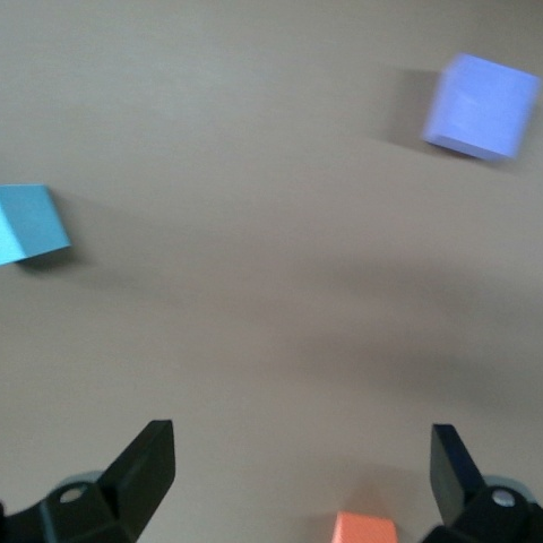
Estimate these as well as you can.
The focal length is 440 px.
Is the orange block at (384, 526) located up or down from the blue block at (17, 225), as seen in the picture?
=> down
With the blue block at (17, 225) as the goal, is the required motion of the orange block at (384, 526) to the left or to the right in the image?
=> left
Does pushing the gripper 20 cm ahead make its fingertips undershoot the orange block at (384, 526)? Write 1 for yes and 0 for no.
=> 1
